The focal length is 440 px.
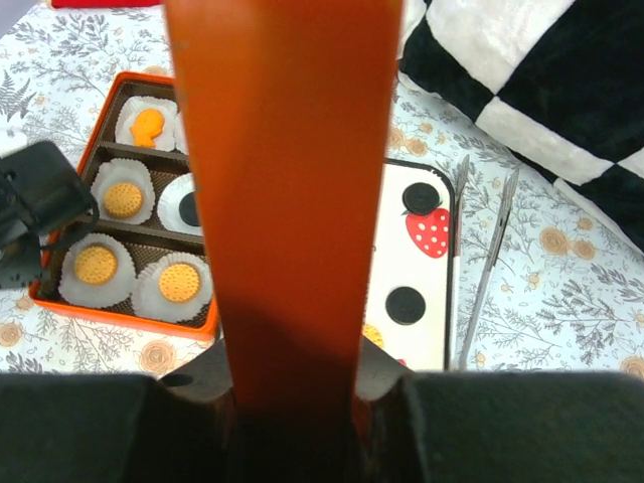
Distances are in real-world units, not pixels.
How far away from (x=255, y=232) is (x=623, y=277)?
0.661 metres

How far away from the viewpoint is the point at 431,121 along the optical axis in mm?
649

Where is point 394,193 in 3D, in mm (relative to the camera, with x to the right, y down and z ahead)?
(97, -65, 596)

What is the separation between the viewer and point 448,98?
1.982 feet

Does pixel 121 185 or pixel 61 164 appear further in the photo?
pixel 121 185

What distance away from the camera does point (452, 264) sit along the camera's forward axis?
56.6 centimetres

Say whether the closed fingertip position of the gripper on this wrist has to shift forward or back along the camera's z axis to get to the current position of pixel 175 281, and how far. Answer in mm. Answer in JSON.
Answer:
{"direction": "forward", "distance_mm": 368}

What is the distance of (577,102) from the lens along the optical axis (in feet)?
1.550

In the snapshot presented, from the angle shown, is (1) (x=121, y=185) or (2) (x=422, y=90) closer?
(1) (x=121, y=185)

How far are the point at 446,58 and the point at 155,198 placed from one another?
0.412 metres

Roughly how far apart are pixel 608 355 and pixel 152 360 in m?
0.545

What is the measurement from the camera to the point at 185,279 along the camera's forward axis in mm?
520

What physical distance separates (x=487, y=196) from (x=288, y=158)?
1.977ft

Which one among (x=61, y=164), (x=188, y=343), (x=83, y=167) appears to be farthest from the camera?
(x=83, y=167)

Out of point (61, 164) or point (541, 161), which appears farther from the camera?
point (541, 161)

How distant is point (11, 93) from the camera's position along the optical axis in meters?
0.598

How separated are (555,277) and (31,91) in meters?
0.769

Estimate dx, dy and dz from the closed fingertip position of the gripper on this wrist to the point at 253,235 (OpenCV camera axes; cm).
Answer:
(-0.1, -2.1, -8.5)

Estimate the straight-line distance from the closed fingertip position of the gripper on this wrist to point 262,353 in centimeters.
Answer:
7.2

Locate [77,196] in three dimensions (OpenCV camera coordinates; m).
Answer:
(-0.197, -0.036, 0.339)

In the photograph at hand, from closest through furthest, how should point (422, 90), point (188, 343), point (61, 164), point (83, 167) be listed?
point (61, 164) → point (188, 343) → point (83, 167) → point (422, 90)

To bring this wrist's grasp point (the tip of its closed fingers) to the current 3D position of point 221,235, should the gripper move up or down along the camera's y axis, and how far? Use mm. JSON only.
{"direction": "up", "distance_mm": 21}

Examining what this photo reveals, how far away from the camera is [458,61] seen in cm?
53.7

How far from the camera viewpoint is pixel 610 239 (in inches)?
23.77

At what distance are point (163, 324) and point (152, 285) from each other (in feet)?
0.192

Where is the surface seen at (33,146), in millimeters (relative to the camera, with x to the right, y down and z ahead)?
(-222, -73, 321)

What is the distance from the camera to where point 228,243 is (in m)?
0.064
